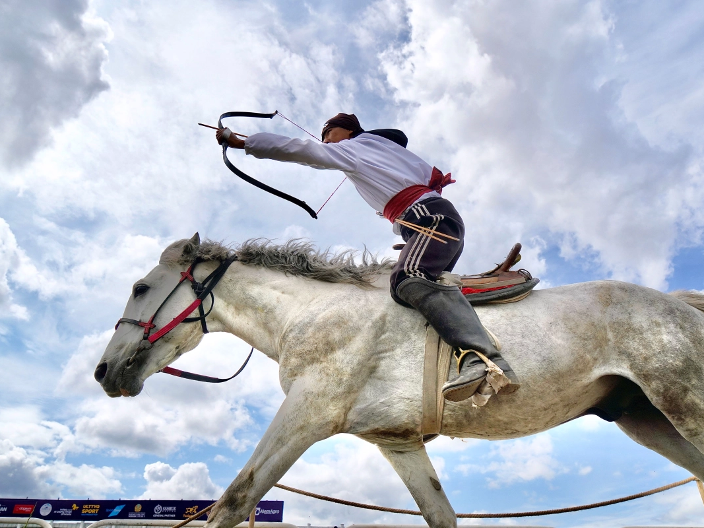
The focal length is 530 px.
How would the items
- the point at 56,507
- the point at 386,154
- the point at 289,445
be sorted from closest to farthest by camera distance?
the point at 289,445
the point at 386,154
the point at 56,507

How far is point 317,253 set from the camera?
5.20 meters

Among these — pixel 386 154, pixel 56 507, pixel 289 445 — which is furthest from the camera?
pixel 56 507

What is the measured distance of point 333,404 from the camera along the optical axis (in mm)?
3992

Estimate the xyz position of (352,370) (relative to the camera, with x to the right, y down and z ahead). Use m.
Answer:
(0.00, 0.82, 4.08)

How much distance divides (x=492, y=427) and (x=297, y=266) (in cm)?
223

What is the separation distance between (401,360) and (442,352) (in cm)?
33

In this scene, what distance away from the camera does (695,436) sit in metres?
4.06

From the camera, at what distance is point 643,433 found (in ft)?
16.0

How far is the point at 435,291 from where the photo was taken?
4111mm

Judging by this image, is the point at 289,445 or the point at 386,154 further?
the point at 386,154

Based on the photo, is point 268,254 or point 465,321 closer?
point 465,321

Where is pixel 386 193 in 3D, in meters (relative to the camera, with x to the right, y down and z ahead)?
(0.31, -0.64, 4.76)

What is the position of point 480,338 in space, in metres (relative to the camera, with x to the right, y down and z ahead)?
(0.95, 0.55, 3.88)

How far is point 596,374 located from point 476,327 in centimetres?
114

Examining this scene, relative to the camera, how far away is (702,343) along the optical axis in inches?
167

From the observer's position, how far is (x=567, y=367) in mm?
4108

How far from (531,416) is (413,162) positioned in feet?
7.92

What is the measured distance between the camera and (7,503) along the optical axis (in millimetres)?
38172

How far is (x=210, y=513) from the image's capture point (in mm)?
3612

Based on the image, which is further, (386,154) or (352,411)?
(386,154)

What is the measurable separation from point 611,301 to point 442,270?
4.82ft

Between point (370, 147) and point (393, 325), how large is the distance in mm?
1643
